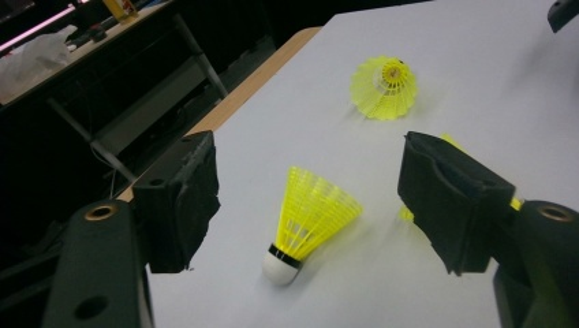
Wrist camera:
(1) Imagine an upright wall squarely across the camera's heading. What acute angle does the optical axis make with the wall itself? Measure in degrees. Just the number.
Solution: 50
